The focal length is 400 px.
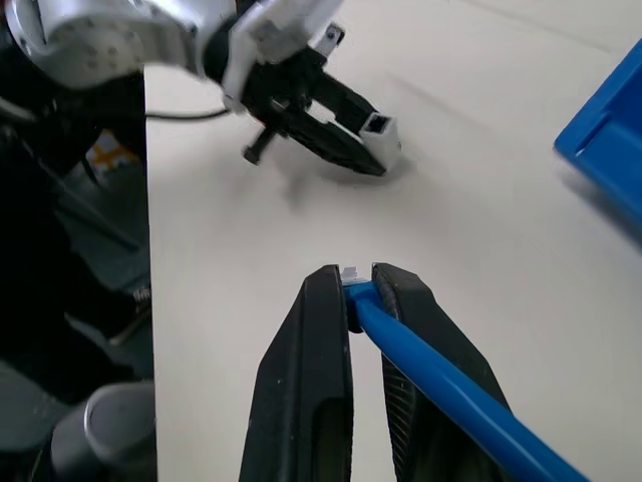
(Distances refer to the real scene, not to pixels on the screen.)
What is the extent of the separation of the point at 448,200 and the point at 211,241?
0.572 feet

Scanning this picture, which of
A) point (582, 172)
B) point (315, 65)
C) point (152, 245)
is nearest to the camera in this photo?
point (582, 172)

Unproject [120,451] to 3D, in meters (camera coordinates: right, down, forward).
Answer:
(-0.173, 0.187, 0.349)

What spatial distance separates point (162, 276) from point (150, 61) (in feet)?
0.49

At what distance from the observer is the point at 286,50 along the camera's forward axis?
0.730 ft

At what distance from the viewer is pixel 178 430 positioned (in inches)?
8.41

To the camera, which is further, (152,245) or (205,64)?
(152,245)

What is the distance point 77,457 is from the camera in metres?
0.34

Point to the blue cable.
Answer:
(441, 387)

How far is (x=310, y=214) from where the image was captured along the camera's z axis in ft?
0.94

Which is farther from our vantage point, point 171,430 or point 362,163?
point 362,163

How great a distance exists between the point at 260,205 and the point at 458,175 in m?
0.15

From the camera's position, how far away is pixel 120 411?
375 millimetres

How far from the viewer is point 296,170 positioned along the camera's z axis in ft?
1.07

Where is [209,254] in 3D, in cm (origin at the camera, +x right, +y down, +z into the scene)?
(-7.9, 1.0, 29.4)

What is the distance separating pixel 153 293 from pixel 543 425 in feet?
0.82

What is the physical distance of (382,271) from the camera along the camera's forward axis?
87 millimetres

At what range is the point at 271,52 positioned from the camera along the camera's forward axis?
0.736ft
